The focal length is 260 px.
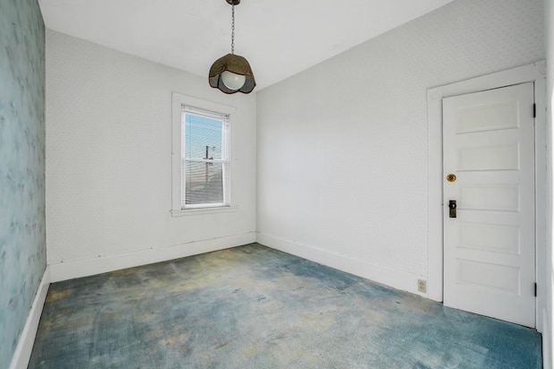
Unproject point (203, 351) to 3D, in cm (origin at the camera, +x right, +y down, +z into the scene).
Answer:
(-53, 120, 185)

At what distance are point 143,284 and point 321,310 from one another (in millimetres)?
2070

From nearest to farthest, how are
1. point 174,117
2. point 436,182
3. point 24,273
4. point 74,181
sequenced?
point 24,273 → point 436,182 → point 74,181 → point 174,117

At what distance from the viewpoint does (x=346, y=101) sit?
344cm

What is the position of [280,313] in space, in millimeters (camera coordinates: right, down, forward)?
(29, 1199, 2372)

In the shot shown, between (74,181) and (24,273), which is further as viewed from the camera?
(74,181)

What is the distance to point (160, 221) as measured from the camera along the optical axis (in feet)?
12.6

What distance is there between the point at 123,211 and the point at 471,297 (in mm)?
4168

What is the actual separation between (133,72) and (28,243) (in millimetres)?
2578

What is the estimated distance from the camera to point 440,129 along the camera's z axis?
8.44 feet

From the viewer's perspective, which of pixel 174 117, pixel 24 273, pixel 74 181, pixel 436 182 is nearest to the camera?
pixel 24 273

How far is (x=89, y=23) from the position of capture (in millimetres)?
2905

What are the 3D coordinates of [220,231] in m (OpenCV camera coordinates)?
(-0.99, 0.83, 4.52)

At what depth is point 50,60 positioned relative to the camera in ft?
9.92

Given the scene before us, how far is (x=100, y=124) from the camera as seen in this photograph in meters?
3.36

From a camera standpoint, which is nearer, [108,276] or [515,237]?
[515,237]

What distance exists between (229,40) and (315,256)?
126 inches

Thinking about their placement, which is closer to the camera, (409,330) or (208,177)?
(409,330)

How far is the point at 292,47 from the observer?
3387mm

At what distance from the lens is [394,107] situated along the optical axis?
2940 mm

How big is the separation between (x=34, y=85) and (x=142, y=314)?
2.32 m

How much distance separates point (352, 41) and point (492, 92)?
1672mm

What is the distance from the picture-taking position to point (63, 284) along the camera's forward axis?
2997 mm
